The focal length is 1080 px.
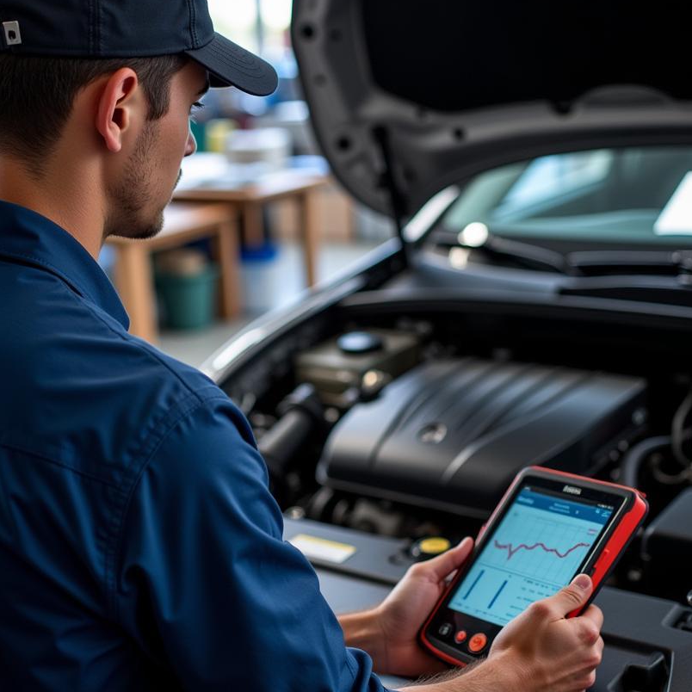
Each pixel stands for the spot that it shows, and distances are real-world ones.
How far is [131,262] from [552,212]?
120 inches

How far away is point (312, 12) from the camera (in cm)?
216

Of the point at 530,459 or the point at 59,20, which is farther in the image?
the point at 530,459

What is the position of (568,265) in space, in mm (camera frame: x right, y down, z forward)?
(499, -180, 2447)

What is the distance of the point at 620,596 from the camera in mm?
1524

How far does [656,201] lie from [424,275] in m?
0.55

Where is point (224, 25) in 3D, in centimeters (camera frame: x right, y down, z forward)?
(-107, -280, 950)

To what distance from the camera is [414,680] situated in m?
1.43

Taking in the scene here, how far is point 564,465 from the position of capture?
5.94ft

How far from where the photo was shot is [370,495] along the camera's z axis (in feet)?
6.21

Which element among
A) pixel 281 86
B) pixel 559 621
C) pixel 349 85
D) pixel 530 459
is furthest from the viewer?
pixel 281 86

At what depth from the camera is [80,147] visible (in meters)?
1.03

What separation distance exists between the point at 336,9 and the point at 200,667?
1590 millimetres

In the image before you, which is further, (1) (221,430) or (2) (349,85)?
(2) (349,85)

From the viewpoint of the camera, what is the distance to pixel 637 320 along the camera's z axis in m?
2.13

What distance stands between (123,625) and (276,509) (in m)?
0.18

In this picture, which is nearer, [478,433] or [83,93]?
[83,93]

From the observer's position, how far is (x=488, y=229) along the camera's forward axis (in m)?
2.67

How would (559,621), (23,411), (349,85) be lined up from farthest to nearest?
(349,85), (559,621), (23,411)

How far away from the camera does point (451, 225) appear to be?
2.76m

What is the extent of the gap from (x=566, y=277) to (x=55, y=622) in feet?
5.55

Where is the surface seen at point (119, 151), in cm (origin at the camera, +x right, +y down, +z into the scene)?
(-22, -19, 105)

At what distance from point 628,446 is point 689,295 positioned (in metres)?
0.36
